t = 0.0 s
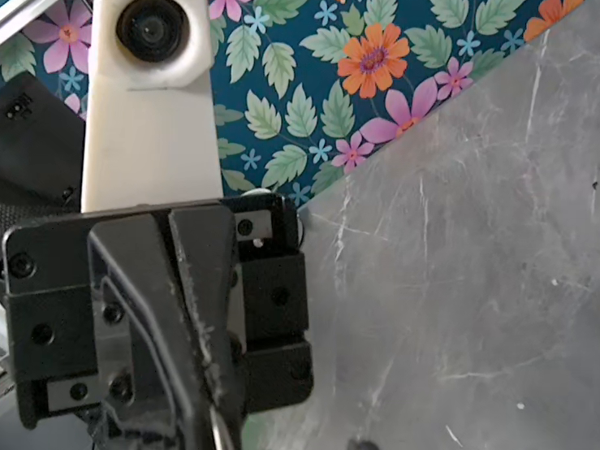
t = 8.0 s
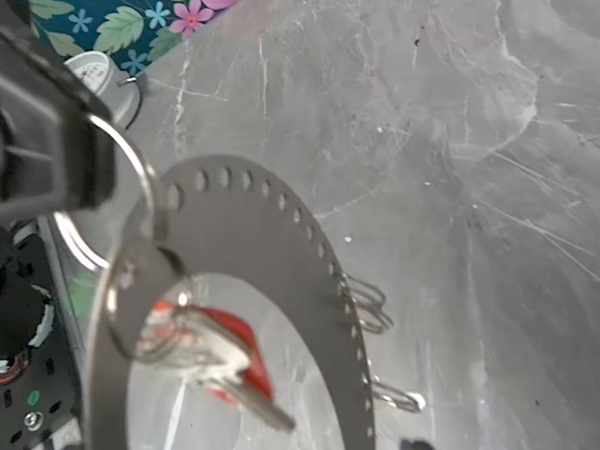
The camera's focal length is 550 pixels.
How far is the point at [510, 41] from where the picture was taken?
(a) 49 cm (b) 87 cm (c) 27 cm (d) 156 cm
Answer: (a)
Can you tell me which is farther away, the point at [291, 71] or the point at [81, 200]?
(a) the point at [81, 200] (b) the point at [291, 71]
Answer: (b)
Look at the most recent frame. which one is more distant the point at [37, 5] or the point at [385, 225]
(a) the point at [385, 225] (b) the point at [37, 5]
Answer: (b)
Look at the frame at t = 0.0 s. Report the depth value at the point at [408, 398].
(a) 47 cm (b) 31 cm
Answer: (a)
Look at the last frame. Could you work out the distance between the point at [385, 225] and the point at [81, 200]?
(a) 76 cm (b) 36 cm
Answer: (b)
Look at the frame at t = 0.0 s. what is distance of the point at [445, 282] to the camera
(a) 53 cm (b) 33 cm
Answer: (a)
